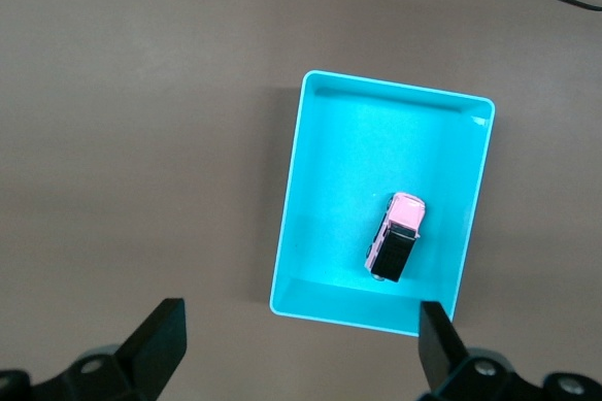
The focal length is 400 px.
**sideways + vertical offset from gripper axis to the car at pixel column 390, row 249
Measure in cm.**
right 9.6; down 10.6

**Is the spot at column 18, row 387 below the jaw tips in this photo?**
yes

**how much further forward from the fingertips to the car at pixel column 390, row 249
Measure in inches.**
15.2

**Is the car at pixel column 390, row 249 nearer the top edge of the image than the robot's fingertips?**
yes

